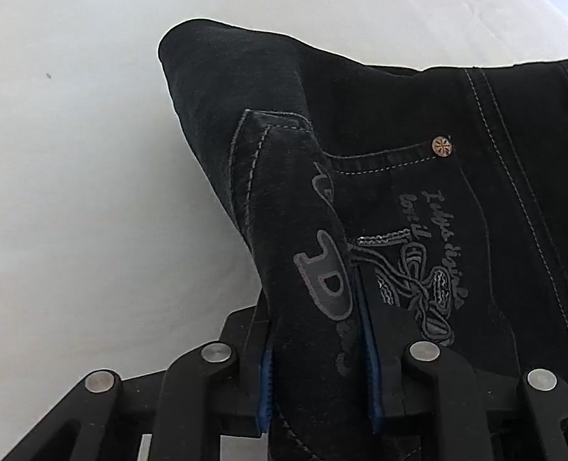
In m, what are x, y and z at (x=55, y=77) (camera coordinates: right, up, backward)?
(-0.225, 0.138, -0.313)

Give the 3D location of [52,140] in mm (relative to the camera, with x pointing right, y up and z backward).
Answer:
(-197, 69, -284)

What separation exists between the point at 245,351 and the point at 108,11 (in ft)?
1.432

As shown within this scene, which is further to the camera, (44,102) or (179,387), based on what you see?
(44,102)

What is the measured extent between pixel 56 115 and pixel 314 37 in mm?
273

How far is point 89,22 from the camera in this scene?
0.353 metres

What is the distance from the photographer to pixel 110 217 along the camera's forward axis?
0.270 meters

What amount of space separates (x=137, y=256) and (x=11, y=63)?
0.270 m

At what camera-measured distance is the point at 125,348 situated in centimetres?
23.6

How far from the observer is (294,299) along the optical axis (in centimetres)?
9.7

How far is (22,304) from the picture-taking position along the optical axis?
232 mm

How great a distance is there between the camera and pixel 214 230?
27.8 centimetres

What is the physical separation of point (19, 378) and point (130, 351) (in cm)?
8.8

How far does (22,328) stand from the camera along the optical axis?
0.225 metres

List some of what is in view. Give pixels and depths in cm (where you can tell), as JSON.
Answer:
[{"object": "black jeans", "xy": [508, 212]}, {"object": "white bed", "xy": [16, 149], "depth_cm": 27.5}]

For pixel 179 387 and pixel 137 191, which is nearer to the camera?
pixel 179 387

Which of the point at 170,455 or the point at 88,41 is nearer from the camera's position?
the point at 170,455

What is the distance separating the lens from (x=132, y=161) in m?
0.288
